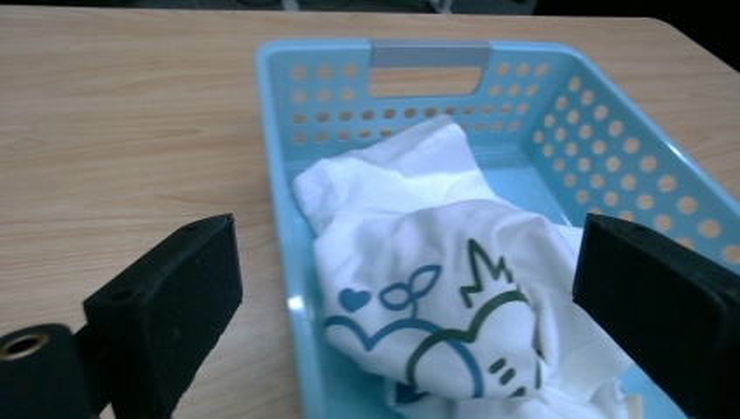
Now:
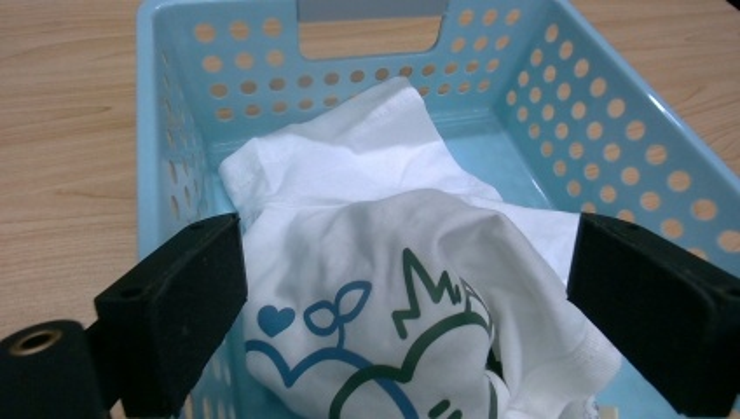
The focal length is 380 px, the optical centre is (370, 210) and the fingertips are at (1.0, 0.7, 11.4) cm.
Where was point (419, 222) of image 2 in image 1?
[480, 220]
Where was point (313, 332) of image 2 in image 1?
[388, 308]
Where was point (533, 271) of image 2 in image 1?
[569, 267]
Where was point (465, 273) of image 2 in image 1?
[512, 265]
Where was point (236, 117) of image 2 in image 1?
[307, 142]
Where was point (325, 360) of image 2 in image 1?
[400, 329]
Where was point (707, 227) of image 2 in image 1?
[713, 243]
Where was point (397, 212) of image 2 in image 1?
[459, 213]
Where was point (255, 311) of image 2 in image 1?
[335, 293]
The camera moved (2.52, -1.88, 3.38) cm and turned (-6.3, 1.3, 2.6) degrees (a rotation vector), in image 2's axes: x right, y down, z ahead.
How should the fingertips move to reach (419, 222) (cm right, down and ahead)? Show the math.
In image 1: (480, 220)
Lens distortion: small
With the camera's turn undone = (480, 220) rotated by (6.3, -1.3, -2.6) degrees = (471, 173)
Shift in x = 471 - 419 = 52 px
Pixels from centre = 471 - 370 = 101 px
Depth = (focal length * move right - pixels from centre * move ahead) / shift = (380 * 2.52 - 101 * 3.38) / 52 = (957.6 - 341.38) / 52 = 616.22 / 52 = 11.9 cm
Right of the camera = (x - centre x) * depth / focal length = (419 - 370) * 11.9 / 380 = 1.5 cm
Down from the camera = (y - centre y) * depth / focal length = (222 - 210) * 11.9 / 380 = 0.4 cm
From the fingertips = (right, down, depth) - fingertips = (1.5, 0.4, 11.9) - (1.0, 0.7, 11.4) = (0.5, -0.3, 0.5) cm
Is that point where the fingertips would close? maybe
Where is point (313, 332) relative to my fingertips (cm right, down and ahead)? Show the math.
In image 1: (388, 308)
Lens distortion: small
With the camera's turn undone = (388, 308) rotated by (6.3, -1.3, -2.6) degrees = (382, 264)
Shift in x = 382 - 313 = 69 px
Pixels from centre = 382 - 370 = 12 px
Depth = (focal length * move right - pixels from centre * move ahead) / shift = (380 * 2.52 - 12 * 3.38) / 69 = (957.6 - 40.56) / 69 = 917.04 / 69 = 13.3 cm
Right of the camera = (x - centre x) * depth / focal length = (313 - 370) * 13.3 / 380 = -2.0 cm
Down from the camera = (y - centre y) * depth / focal length = (332 - 210) * 13.3 / 380 = 4.3 cm
From the fingertips = (right, down, depth) - fingertips = (-2.0, 4.3, 13.3) - (1.0, 0.7, 11.4) = (-3.0, 3.6, 1.9) cm
Is that point where the fingertips would close? no
